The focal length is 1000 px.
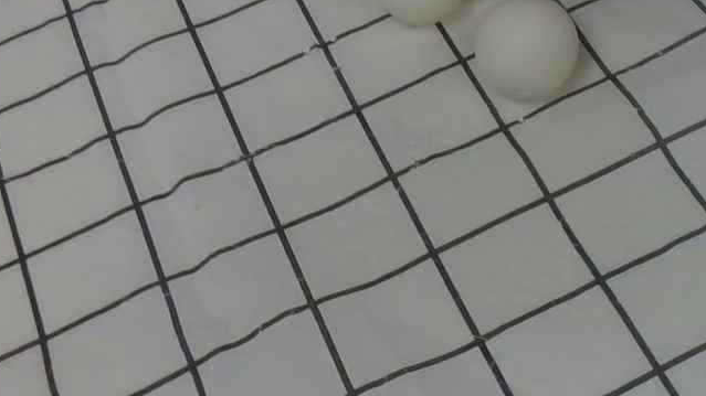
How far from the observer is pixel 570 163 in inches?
14.77

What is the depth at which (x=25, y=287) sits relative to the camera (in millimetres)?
403

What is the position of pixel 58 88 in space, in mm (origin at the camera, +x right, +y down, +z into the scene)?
(-126, -47, 457)

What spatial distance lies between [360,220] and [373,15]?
10.4 cm

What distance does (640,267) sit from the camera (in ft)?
1.132

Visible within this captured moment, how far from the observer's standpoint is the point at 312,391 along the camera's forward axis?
1.149 feet

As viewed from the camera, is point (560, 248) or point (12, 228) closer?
point (560, 248)

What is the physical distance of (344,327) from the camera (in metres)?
0.361

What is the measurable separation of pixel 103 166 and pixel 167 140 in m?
0.028

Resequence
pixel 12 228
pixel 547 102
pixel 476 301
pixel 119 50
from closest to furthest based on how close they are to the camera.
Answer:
pixel 476 301
pixel 547 102
pixel 12 228
pixel 119 50

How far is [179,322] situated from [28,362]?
57 mm

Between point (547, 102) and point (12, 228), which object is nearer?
point (547, 102)

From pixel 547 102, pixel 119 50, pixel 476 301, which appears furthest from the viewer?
pixel 119 50

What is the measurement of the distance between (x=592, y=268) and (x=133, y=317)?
0.171 meters

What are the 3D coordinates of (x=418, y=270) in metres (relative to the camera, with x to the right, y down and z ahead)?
(0.024, 0.027, 0.366)

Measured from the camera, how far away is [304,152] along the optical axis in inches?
16.04

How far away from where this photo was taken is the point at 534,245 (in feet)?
1.181

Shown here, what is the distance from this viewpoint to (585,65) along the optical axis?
398 millimetres

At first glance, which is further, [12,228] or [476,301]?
[12,228]

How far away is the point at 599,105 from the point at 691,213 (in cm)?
6.0

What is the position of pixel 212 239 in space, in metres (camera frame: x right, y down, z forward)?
(-0.053, 0.016, 0.394)

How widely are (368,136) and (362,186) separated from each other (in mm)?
24

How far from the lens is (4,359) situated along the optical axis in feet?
1.271
